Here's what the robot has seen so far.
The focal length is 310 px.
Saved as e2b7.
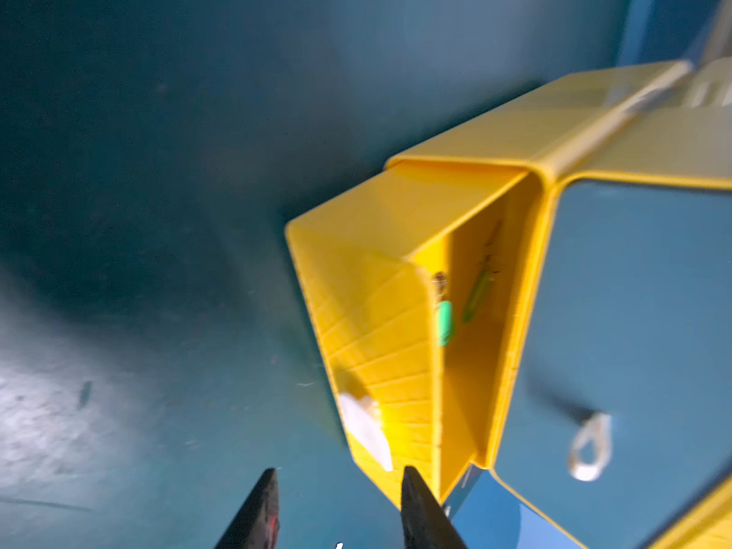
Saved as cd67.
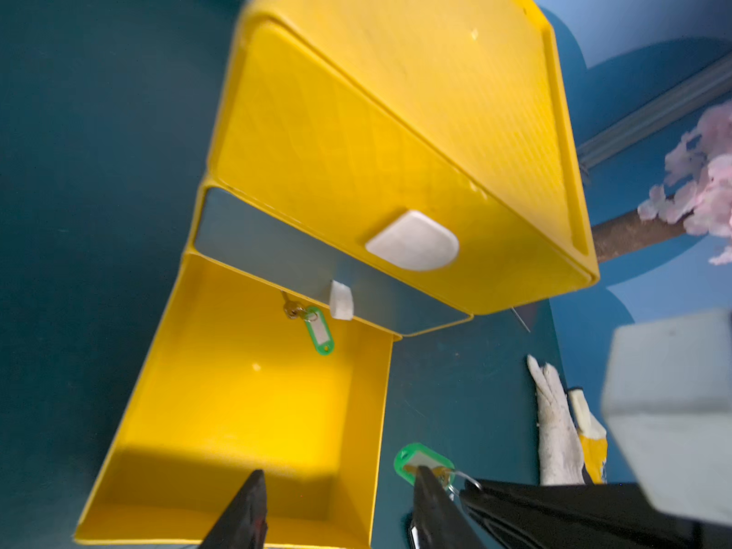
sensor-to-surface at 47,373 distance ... 7.1 inches
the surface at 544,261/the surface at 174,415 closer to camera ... the surface at 544,261
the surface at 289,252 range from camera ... 6.5 inches
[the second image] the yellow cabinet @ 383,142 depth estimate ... 4.2 inches
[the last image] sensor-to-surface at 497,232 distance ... 5.6 inches
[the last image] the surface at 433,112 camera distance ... 4.6 inches
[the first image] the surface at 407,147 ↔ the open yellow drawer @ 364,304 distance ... 3.7 inches
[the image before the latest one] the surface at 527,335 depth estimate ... 5.4 inches
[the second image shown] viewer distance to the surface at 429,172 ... 4.6 inches
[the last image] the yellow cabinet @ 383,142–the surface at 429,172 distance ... 0.8 inches
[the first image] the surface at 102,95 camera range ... 2.9 inches
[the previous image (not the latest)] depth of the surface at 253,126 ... 4.1 inches
